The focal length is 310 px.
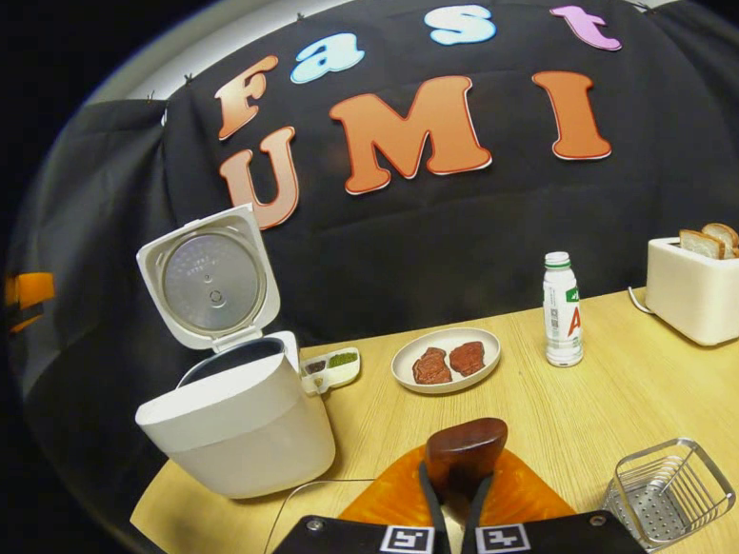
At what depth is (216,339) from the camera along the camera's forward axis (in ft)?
1.701

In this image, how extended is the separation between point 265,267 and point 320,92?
62.2 cm

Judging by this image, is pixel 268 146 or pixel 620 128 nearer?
pixel 620 128

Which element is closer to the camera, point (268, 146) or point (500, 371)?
point (500, 371)

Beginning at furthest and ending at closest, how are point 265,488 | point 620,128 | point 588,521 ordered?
point 620,128, point 265,488, point 588,521

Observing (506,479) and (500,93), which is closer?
(506,479)

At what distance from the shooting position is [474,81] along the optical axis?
618 mm

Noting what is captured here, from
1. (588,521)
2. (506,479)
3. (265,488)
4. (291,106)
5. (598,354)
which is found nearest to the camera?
(588,521)

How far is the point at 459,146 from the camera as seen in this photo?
2.220ft

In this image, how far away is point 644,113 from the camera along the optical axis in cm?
47.6

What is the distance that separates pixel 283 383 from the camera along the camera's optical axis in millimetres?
294

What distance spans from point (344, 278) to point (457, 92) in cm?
65.0

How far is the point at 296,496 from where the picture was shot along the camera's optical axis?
11.63 inches

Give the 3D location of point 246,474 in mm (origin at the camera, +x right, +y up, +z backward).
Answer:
(-175, -257, -280)

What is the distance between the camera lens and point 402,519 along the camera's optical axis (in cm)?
6.6

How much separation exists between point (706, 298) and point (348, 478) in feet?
1.943

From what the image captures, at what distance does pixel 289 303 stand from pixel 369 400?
0.537 meters

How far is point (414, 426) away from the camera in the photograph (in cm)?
38.3

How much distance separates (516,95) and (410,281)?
2.109ft

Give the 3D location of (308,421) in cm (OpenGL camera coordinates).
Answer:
(-8.1, -18.2, -31.3)

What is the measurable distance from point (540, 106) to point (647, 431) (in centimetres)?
82.7

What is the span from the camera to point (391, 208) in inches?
30.24

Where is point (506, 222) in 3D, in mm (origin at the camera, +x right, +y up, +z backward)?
(330, 163, -695)
